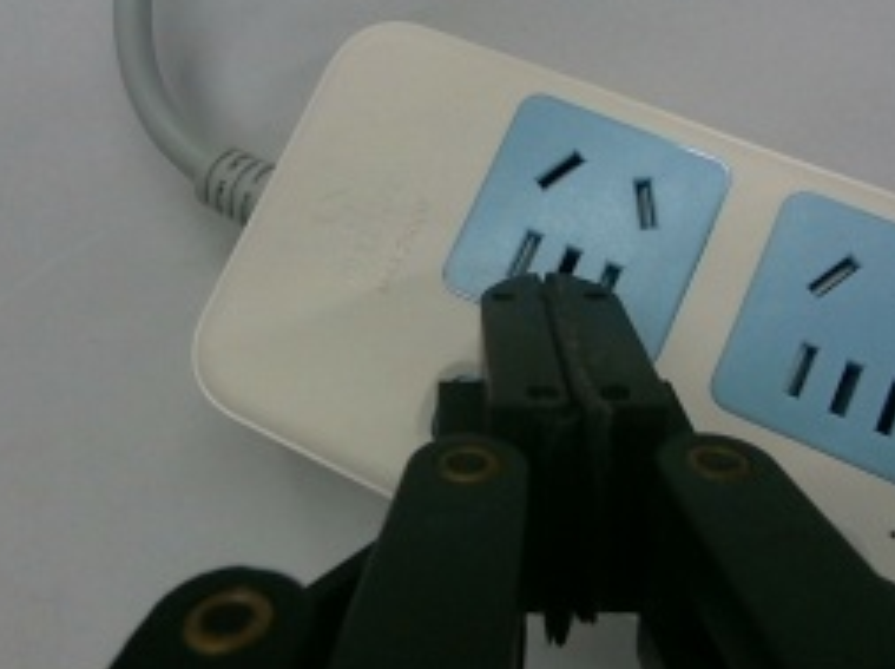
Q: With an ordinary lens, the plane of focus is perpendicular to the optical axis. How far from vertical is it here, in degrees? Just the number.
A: 77
